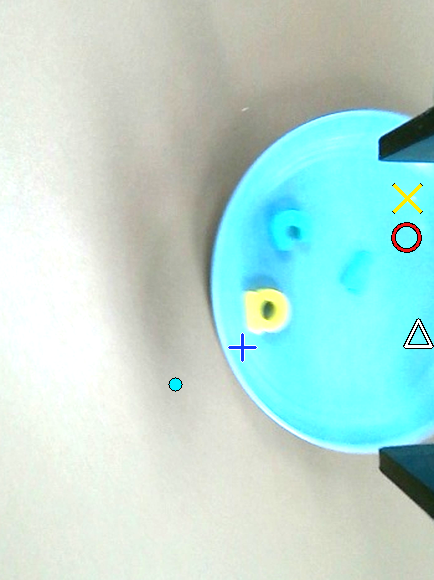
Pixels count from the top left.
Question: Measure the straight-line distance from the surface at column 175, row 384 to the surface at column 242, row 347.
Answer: Around 43 mm.

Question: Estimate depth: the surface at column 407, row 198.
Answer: Around 298 mm.

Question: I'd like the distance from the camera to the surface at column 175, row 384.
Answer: Around 273 mm.

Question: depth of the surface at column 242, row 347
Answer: Around 269 mm.

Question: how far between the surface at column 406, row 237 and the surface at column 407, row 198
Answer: Around 25 mm.

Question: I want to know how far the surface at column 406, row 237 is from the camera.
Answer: Around 300 mm.

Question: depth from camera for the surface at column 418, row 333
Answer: Around 306 mm.

